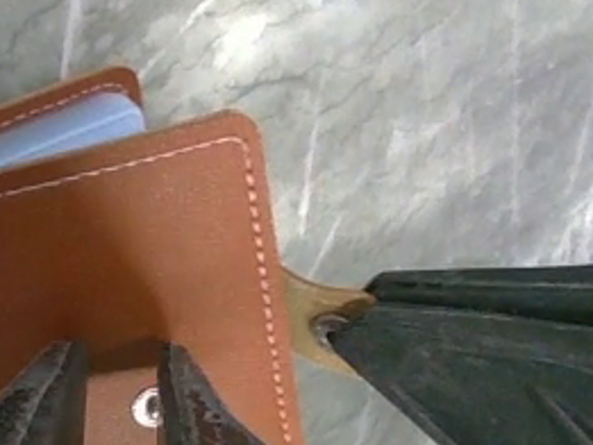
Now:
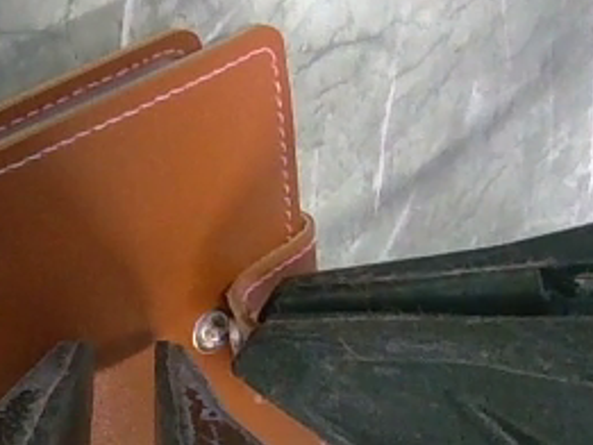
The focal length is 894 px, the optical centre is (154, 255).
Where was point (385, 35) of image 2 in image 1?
[308, 75]
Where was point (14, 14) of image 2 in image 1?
out of view
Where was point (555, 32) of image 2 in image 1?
[474, 79]
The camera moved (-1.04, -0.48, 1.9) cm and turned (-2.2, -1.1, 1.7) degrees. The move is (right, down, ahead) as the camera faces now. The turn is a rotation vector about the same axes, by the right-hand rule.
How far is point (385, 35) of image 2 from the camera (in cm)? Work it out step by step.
Same point in image 1: (308, 75)
Lens distortion: small
Corrected for the turn = (308, 75) rotated by (2.2, 1.1, -1.7) degrees = (321, 33)
Disparity in x = 321 − 385 = -64 px
Pixels from centre = 321 − 154 = 167 px
Depth = (focal length × move right − pixels from centre × move ahead) / disparity = (894 × (-1.04) − 167 × 1.9) / (-64) = (-929.76 − 317.3) / (-64) = -1247.06 / (-64) = 19.5 cm
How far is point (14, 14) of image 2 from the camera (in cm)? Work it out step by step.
Same point in image 1: out of view, so can't triangulate
Depth ≈ 14.0 cm
